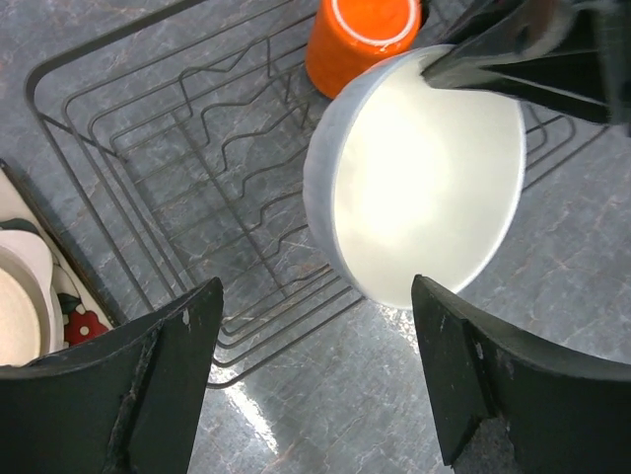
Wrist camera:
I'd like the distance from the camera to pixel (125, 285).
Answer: About 0.352 meters.
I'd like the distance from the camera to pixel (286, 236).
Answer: About 0.381 meters.
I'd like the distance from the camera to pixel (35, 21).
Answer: About 0.368 meters.
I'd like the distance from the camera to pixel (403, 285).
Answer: About 0.193 meters.
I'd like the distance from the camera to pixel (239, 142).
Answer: About 0.385 meters.
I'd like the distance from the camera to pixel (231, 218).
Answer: About 0.375 meters.
